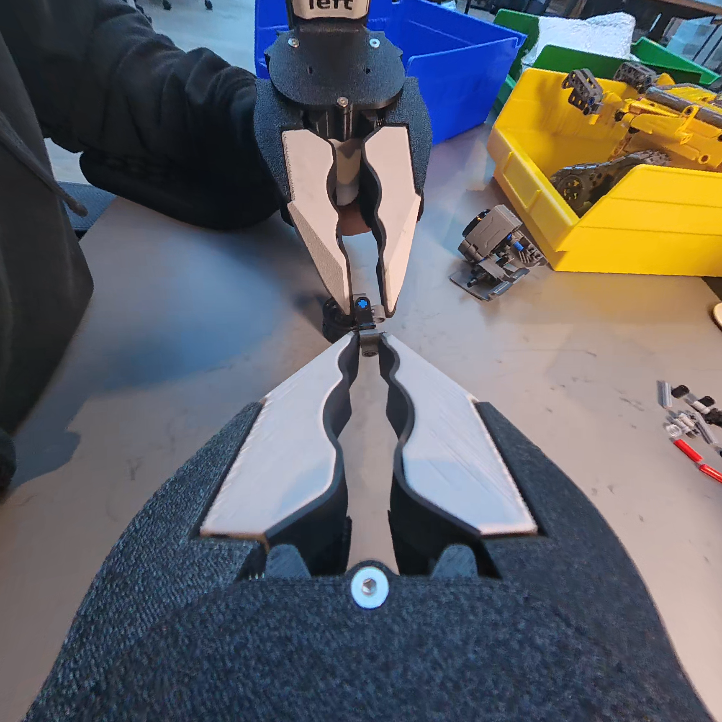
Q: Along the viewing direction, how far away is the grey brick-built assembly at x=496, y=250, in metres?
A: 0.305 metres
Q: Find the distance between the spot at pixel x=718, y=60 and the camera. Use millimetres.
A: 3740 millimetres
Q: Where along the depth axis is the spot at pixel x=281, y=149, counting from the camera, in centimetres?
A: 17.8 centimetres
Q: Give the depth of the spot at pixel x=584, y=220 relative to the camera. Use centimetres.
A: 26.7 centimetres
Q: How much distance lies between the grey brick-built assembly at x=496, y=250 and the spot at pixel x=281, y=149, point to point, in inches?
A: 8.2 inches
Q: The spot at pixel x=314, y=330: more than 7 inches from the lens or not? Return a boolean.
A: true
